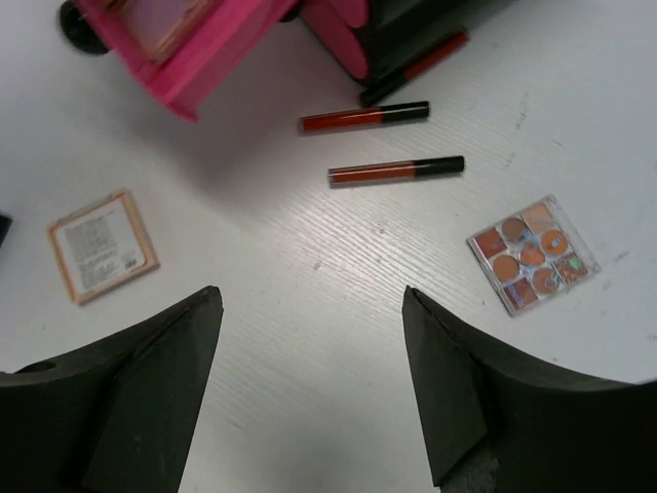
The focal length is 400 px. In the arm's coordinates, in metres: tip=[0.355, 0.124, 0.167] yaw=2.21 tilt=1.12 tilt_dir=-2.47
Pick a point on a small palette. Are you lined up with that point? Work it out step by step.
Small palette: pixel (532, 254)
Spot straight below the gripper: (333, 321)
Offset right in the image ≈ 0.147 m
Offset up in the image ≈ 0.048 m
Image right, in the arm's axes = (cos(yaw), sin(yaw)) = (cos(2.21), sin(2.21)) = (-0.597, 0.803)
Image up, in the arm's axes = (-sin(yaw), cos(yaw)) = (-0.803, -0.597)
Move = offset right * image right + offset up * image up = 0.147 * (-0.597, 0.803) + 0.048 * (-0.803, -0.597) = (-0.126, 0.089) m
Goal = tip + move = (0.355, 0.124) + (-0.126, 0.089) = (0.229, 0.213) m
Length of the move = sqrt((-0.126)^2 + 0.089^2) = 0.154 m
Lined up (within 0.02 m)? 0.154 >= 0.02, so no
